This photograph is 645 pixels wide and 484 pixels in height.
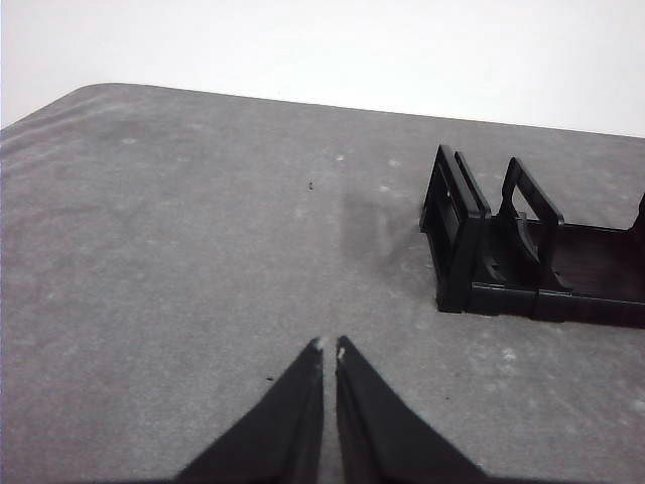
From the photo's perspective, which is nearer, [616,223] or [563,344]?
[563,344]

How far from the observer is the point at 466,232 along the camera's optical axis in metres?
0.295

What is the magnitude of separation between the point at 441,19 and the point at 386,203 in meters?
0.351

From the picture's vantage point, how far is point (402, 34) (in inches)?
26.04

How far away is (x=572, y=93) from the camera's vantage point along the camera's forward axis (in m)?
0.694

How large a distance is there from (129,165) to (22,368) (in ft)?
0.889

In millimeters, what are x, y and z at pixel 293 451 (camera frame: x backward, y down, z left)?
(-79, 36, 6)

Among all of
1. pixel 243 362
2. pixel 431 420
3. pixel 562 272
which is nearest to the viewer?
pixel 431 420

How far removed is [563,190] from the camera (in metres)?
0.524

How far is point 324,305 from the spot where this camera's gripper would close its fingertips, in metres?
0.195

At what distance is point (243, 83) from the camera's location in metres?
0.706

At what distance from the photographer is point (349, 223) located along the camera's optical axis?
16.40 inches

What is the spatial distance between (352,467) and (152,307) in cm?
23.5

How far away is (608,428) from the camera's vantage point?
25.4 cm

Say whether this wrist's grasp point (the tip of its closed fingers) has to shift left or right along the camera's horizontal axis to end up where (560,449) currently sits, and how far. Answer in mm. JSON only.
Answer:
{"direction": "right", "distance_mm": 119}

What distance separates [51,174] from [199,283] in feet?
0.755

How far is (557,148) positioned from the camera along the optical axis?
64.0cm

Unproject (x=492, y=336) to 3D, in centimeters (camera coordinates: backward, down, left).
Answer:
(-30.8, 6.3, -10.9)

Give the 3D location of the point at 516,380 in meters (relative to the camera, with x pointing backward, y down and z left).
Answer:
(-0.277, 0.083, -0.112)

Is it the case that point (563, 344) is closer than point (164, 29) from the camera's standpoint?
Yes

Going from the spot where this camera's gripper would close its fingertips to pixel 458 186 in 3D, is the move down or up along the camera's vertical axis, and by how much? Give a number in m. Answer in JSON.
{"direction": "up", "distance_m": 0.070}

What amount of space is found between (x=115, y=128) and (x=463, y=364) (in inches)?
19.05

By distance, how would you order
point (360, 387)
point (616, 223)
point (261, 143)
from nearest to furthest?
1. point (360, 387)
2. point (616, 223)
3. point (261, 143)

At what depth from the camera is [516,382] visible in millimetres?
276

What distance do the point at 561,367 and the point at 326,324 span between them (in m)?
0.151

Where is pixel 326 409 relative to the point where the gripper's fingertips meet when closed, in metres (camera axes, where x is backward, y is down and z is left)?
(-0.123, 0.060, 0.003)

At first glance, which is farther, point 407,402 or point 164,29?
point 164,29
